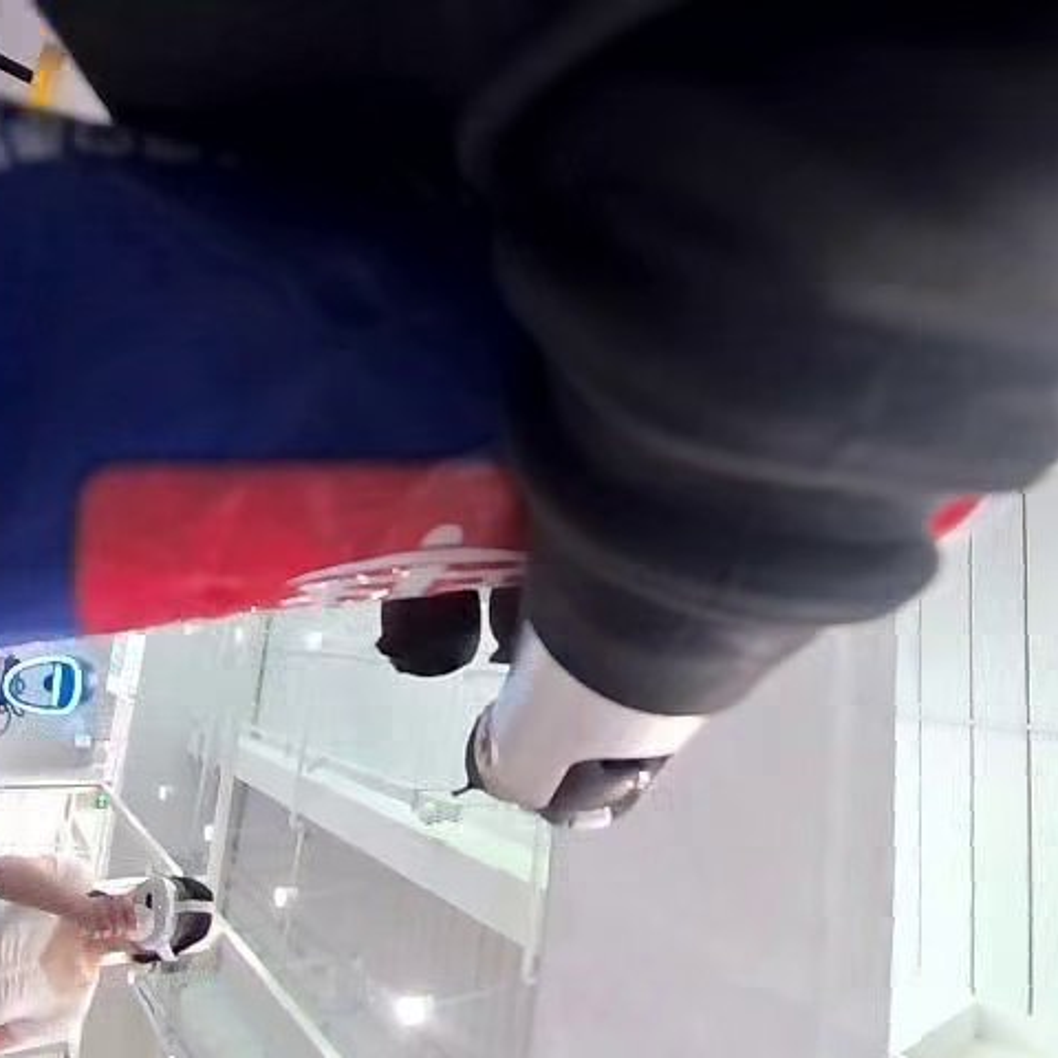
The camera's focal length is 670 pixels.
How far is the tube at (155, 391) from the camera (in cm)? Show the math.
Real size ≈ 6.1 cm
Edge pixels: (155, 139), (155, 624)
Size in the image = 624 - 139 = 485 px
Depth = focal length * real size / size in the image = 670 * 6.1 / 485 = 8.4 cm
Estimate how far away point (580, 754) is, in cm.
13.0
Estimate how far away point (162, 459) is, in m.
0.09
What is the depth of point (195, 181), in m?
0.08
